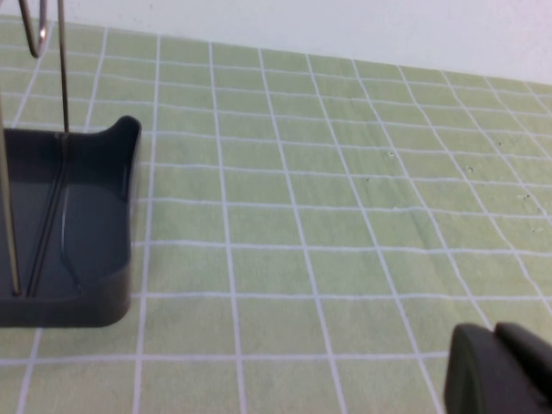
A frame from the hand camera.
1. Is the point at (206, 246) in front of the point at (174, 117), as seen from the camera?
yep
2. Is the point at (530, 252) in front of the point at (489, 104), as seen from the camera?
yep
3. Is the point at (98, 16) in front of the point at (539, 285), as seen from the camera?
nope
4. How far off is the point at (494, 311) from whoever took this picture? Report lengths in cm. Number only.
36
5. Q: distance between the point at (530, 252) and the point at (489, 104)? Report lengths in cm. Number only.
22
